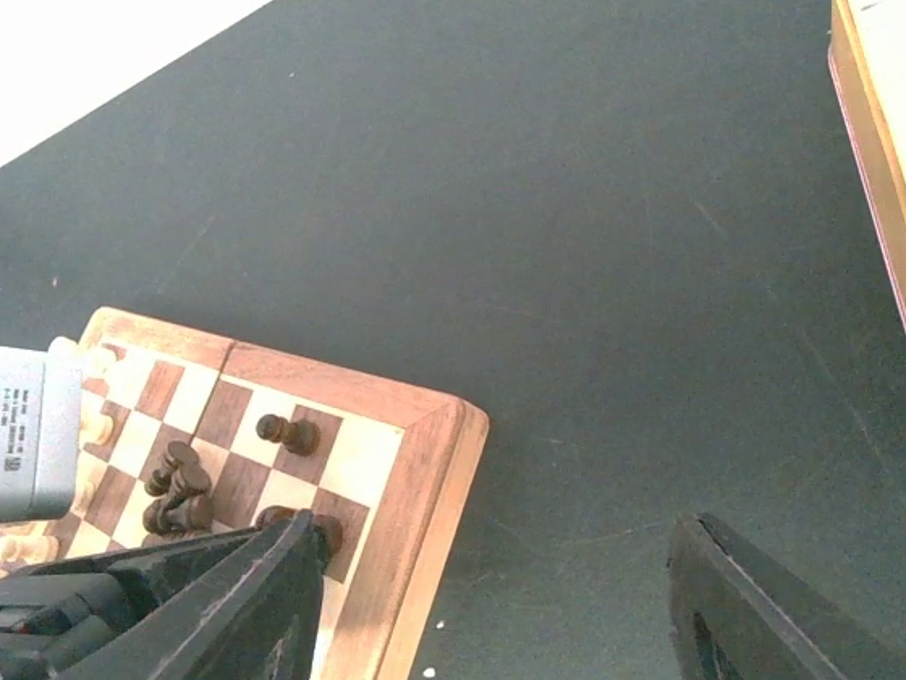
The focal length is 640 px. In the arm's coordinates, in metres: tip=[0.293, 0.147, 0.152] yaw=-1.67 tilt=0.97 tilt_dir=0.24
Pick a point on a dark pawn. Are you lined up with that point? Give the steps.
Dark pawn: pixel (300, 434)
Going straight down, the gripper lands at: (679, 592)
Error right in the image: about -0.143 m
Error up in the image: about 0.063 m
Image right, in the arm's axes = (cos(yaw), sin(yaw)) = (cos(-1.67), sin(-1.67)) = (-0.099, -0.995)
Image up, in the arm's axes = (-sin(yaw), cos(yaw)) = (0.995, -0.099)
Move = error right * image right + error up * image up = -0.143 * (-0.099, -0.995) + 0.063 * (0.995, -0.099) = (0.077, 0.136) m
Goal = tip + move = (0.293, 0.147) + (0.077, 0.136) = (0.370, 0.283) m
Distance to move = sqrt(0.077^2 + 0.136^2) = 0.156 m
Lined up (within 0.02 m)? 0.156 >= 0.02, so no
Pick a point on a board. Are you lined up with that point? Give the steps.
Board: pixel (390, 467)
Going straight down, the gripper lands at: (679, 592)
Error right in the image: about -0.102 m
Error up in the image: about 0.047 m
Image right, in the arm's axes = (cos(yaw), sin(yaw)) = (cos(-1.67), sin(-1.67)) = (-0.099, -0.995)
Image up, in the arm's axes = (-sin(yaw), cos(yaw)) = (0.995, -0.099)
Move = error right * image right + error up * image up = -0.102 * (-0.099, -0.995) + 0.047 * (0.995, -0.099) = (0.057, 0.097) m
Goal = tip + move = (0.293, 0.147) + (0.057, 0.097) = (0.350, 0.244) m
Distance to move = sqrt(0.057^2 + 0.097^2) = 0.113 m
Lined up (within 0.02 m)? 0.113 >= 0.02, so no
